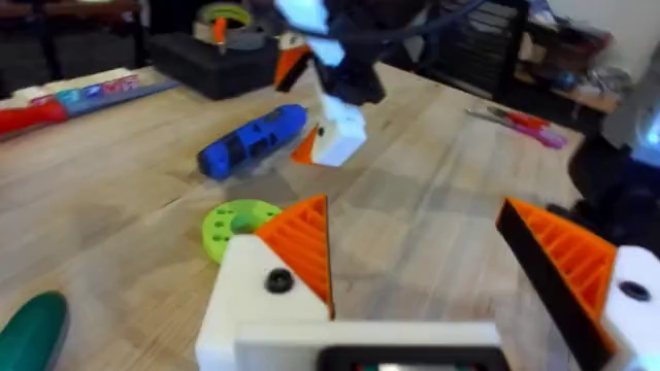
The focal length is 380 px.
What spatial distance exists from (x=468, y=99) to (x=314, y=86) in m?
0.374

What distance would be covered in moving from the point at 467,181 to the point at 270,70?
0.397 meters

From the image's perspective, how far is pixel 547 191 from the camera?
0.595 metres

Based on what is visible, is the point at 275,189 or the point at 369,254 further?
the point at 275,189

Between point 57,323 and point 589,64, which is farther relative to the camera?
point 589,64

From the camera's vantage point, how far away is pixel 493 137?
0.722 meters

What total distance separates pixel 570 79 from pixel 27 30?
11.718ft

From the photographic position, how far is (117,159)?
0.450m

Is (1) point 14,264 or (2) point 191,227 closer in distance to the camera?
(1) point 14,264

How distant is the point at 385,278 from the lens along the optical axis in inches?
14.91

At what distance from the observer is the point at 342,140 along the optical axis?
1.153 feet

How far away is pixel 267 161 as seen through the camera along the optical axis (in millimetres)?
508

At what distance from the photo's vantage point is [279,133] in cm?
51.3

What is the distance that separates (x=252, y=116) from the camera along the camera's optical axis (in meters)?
0.605

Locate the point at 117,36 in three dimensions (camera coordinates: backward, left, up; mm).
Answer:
(-3072, 1719, 1251)

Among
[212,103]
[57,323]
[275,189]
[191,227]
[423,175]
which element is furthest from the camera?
[212,103]

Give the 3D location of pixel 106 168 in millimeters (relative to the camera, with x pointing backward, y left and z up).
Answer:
(-432, 254, 24)

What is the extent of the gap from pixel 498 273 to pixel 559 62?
5.604 ft

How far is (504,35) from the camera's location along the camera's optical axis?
1.521 meters

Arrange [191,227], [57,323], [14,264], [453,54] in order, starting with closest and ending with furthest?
[57,323]
[14,264]
[191,227]
[453,54]

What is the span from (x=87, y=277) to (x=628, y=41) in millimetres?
2398

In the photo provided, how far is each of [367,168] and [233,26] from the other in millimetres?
389

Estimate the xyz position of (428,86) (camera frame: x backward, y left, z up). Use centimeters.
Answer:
(-90.6, -24.4, 24.9)
